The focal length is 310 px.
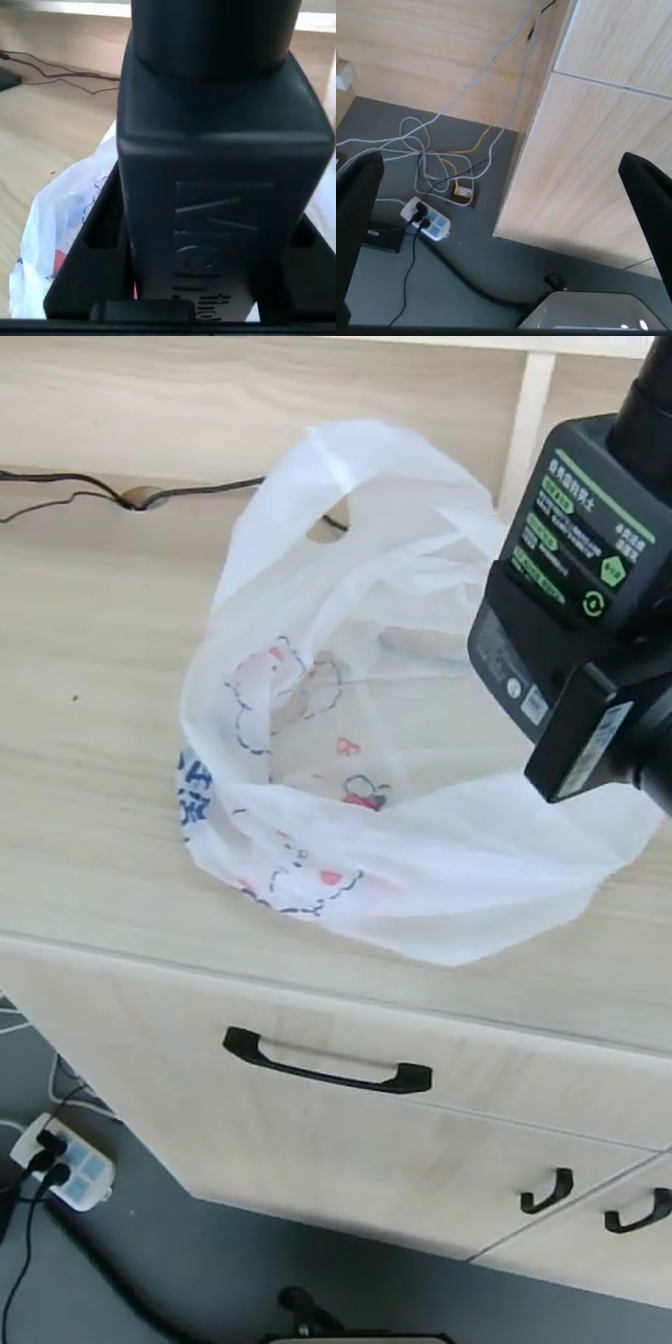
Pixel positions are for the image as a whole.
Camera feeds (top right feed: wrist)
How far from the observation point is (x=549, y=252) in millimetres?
1032

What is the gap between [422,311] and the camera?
0.894 metres

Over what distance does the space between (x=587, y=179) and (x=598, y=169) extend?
44 millimetres

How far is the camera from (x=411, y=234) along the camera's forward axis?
98.9cm

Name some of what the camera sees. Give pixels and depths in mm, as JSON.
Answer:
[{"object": "power strip", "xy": [427, 221], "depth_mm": 998}]

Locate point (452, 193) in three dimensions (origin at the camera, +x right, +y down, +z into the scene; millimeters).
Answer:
(-180, 89, 1070)

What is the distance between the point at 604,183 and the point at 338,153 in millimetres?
912

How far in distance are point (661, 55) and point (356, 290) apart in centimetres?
95.5

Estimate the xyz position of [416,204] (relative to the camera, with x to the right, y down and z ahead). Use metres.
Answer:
(-0.282, 0.119, 0.989)

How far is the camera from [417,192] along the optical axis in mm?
1051

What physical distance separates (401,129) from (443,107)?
0.179 m

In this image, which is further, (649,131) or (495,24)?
(495,24)

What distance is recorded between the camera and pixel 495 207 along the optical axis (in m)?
1.075

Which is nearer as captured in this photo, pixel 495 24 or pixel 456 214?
pixel 495 24

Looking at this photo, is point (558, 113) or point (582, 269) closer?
point (558, 113)

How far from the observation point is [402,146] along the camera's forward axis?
3.674 feet

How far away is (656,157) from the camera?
1.674ft

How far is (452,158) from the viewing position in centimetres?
112.8
